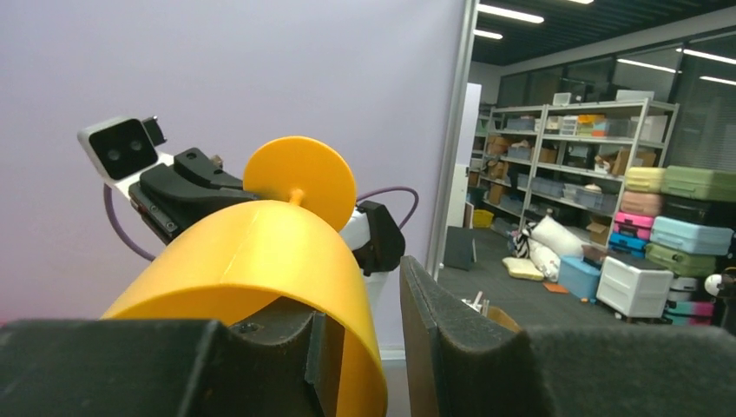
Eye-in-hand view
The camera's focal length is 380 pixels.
point (413,135) camera distance:
868mm
point (181,115) farther than point (185,286) by:
657mm
point (537,224) range from camera:
4362mm
point (560,305) distance from lens:
3488mm
point (490,64) camera depth:
5909mm
point (537,224) → point (441,206) length:
3868mm
camera-to-point (441,206) distance:
912mm
